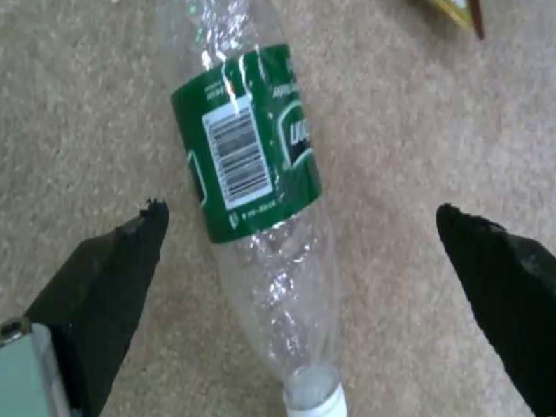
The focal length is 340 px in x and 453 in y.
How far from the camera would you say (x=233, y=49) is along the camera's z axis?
14.6 cm

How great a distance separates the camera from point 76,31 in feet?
0.53

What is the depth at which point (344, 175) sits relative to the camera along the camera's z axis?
214mm

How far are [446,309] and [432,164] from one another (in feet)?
0.26

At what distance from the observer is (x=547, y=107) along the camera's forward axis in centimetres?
28.8

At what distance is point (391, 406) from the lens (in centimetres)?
22.4

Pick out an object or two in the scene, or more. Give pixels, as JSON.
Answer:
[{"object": "bottle", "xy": [255, 173]}]

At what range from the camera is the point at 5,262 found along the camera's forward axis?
0.491ft

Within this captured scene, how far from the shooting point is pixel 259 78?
0.484 feet

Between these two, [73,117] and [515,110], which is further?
[515,110]

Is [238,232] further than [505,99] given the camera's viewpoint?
No

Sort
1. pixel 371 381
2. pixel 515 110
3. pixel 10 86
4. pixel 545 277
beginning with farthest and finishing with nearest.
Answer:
pixel 515 110
pixel 371 381
pixel 10 86
pixel 545 277

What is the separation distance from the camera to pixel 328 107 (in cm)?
21.1

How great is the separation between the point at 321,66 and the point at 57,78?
14.0cm

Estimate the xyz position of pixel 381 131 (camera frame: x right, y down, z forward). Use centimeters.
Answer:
(6.8, -3.8, 22.5)

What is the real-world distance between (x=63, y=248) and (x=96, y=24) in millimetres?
82

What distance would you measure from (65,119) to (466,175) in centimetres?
25.7

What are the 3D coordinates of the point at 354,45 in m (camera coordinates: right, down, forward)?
(0.049, -0.078, 0.219)
